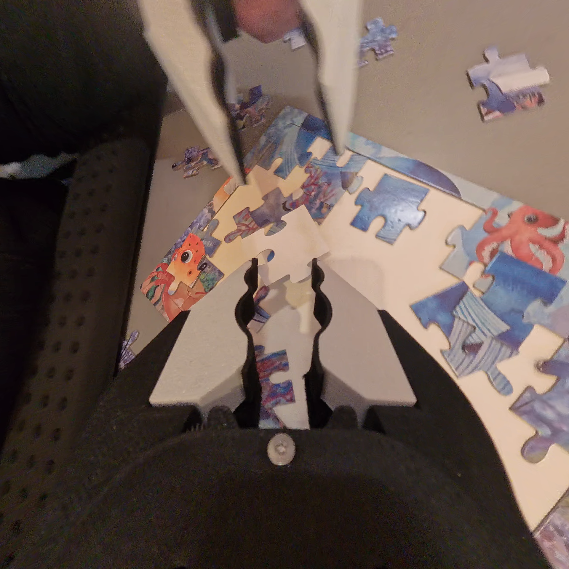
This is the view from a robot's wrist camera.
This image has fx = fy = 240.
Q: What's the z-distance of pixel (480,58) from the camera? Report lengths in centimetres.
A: I'd say 17.7 centimetres.
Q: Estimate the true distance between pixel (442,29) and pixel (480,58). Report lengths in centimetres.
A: Approximately 4.4 centimetres.
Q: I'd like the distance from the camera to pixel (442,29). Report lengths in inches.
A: Pixel (442,29) sits about 7.5 inches away.
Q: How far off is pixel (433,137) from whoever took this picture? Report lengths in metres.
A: 0.173 metres.
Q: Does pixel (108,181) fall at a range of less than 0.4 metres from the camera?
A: yep
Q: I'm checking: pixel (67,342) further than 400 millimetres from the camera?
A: nope
